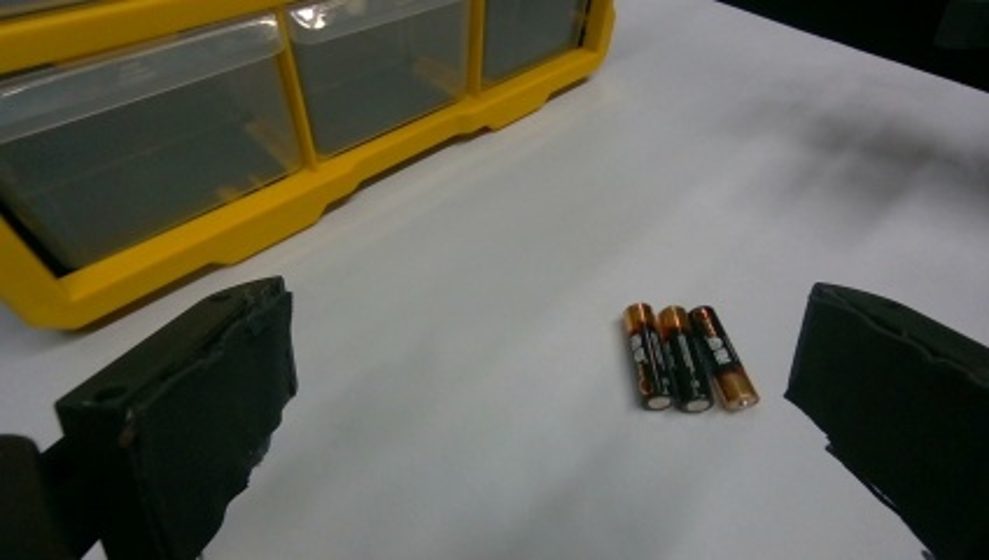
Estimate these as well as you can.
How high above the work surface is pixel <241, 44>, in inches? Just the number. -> 3.9
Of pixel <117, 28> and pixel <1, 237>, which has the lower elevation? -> pixel <1, 237>
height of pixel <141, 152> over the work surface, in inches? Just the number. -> 2.5
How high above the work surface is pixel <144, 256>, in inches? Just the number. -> 0.9
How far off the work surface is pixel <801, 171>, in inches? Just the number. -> 0.0
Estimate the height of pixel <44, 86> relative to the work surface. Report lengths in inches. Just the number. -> 4.0
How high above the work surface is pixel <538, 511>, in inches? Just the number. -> 0.0
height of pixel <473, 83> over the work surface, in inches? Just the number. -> 1.4
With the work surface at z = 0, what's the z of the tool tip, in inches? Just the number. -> 4.1
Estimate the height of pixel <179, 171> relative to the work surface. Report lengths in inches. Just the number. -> 2.0
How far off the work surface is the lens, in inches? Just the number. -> 7.7
